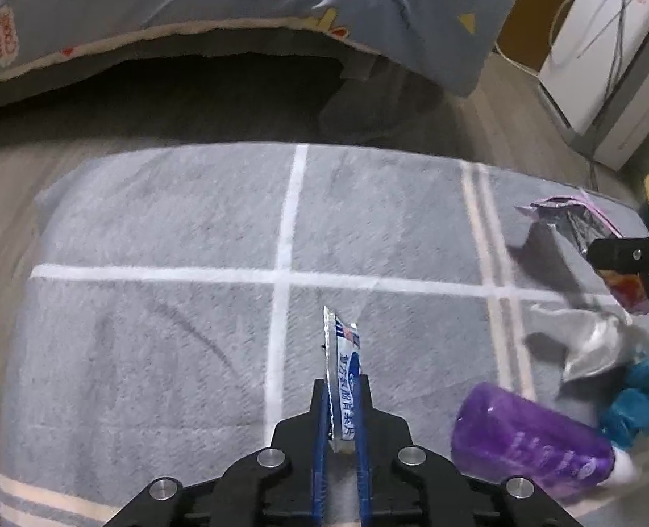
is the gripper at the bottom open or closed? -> it's closed around a small white and blue packet.
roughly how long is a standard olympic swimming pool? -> 50 metres
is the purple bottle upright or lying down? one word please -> lying
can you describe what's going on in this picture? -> a black gripper with blue-lined fingers is holding a small white and blue packet over a grey mat with pale stripes. a purple bottle and some crumpled wrappers are off to the right, along with part of another black gripper. behind the mat there's a wood-look floor and some grey fabric hanging down.
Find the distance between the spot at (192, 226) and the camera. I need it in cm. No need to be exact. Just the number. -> 18
